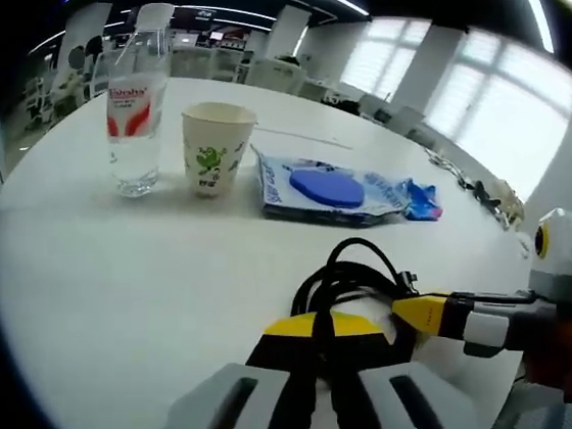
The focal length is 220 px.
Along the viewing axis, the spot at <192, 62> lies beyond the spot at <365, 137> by 664 millimeters.
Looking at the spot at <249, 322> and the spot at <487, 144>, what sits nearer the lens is the spot at <249, 322>.
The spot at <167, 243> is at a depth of 156 millimeters.
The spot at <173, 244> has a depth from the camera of 157 millimeters.
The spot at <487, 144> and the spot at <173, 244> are 2631 millimeters apart.
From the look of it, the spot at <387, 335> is 142 millimeters from the camera.
